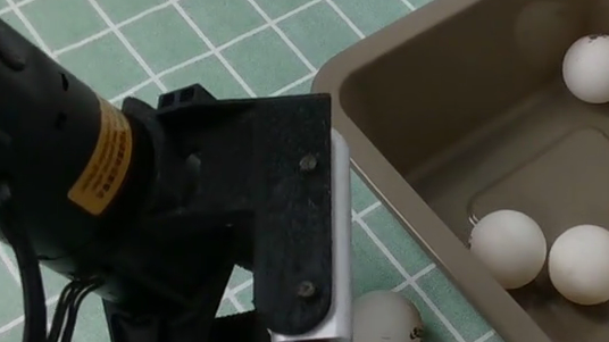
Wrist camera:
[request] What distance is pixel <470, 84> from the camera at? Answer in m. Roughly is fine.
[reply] 0.58
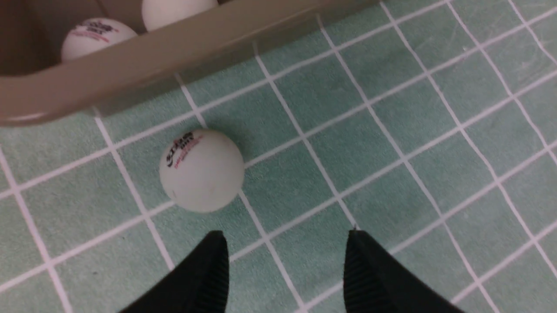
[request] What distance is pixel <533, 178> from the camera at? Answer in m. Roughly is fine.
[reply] 0.25
